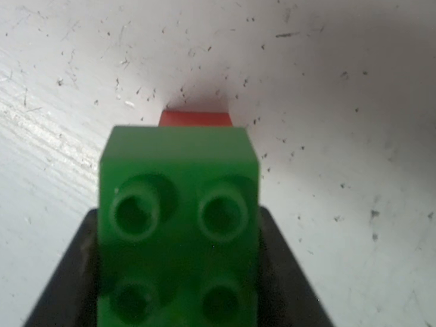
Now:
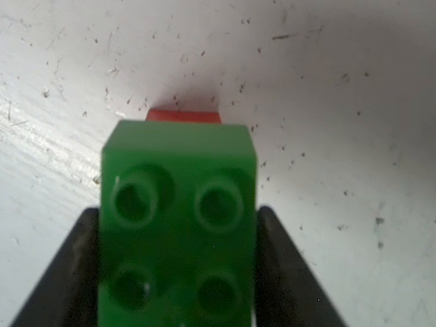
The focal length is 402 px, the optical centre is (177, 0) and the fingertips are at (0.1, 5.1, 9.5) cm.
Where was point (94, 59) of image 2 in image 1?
[106, 51]
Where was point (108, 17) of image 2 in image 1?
[121, 11]
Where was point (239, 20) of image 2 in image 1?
[244, 18]
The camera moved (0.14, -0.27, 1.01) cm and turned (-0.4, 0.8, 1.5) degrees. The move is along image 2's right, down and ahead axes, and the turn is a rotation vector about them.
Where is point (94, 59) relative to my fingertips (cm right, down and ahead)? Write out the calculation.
In image 1: (106, 51)
Lens distortion: small
Without the rotation = (106, 51) rotated by (0.4, -0.8, -1.5) degrees = (102, 50)
Parallax in y = 50 - 59 = -9 px, too small to triangulate
Depth ~ 18.1 cm
Right of the camera ~ -3.7 cm
Down from the camera ~ 2.5 cm
From the fingertips = (right, down, depth) - fingertips = (-3.7, 2.5, 18.1) - (0.1, 5.1, 9.5) = (-3.8, -2.6, 8.6) cm
Would closing now pinch that exact spot? no
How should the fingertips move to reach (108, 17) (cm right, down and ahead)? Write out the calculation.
In image 1: (121, 11)
Lens distortion: small
Without the rotation = (121, 11) rotated by (0.4, -0.8, -1.5) degrees = (116, 10)
Parallax in x = 116 - 108 = 8 px, too small to triangulate
Depth ~ 18.1 cm
Right of the camera = (x - centre x) * depth / focal length = (108 - 177) * 18.1 / 402 = -3.1 cm
Down from the camera = (y - centre y) * depth / focal length = (17 - 0) * 18.1 / 402 = 0.8 cm
From the fingertips = (right, down, depth) - fingertips = (-3.1, 0.8, 18.1) - (0.1, 5.1, 9.5) = (-3.2, -4.3, 8.6) cm
Would closing now pinch that exact spot? no
